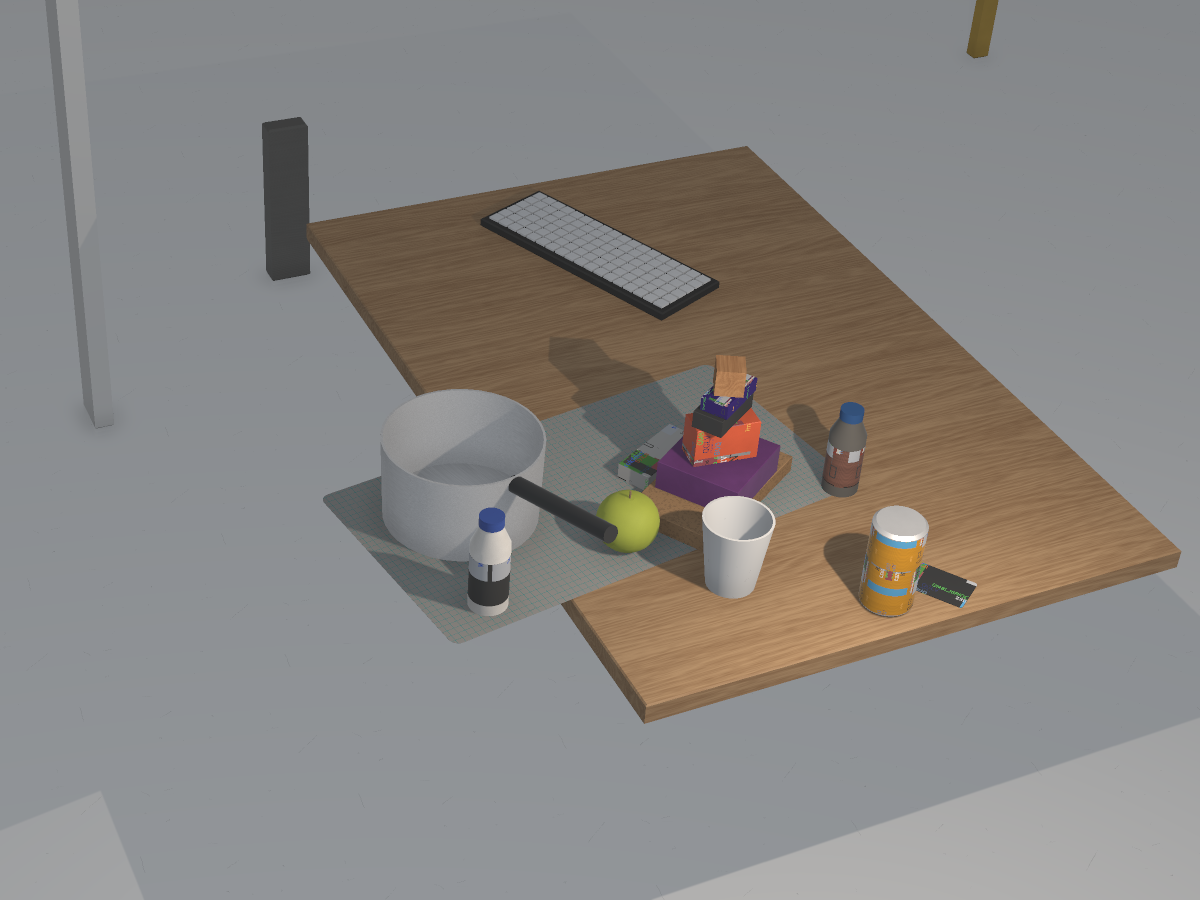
Operator: Give the true size of the can at column 893, row 560 along its longest axis.
Robot: 0.13 meters
Operator: To grasp the can at column 893, row 560, what opening width is needed?
Robot: 0.06 meters
Operator: Guess the length of the cup at column 735, row 544.
Robot: 0.12 meters
Operator: Tell me the width of the cup at column 735, row 544 in the real world.
Robot: 0.08 meters
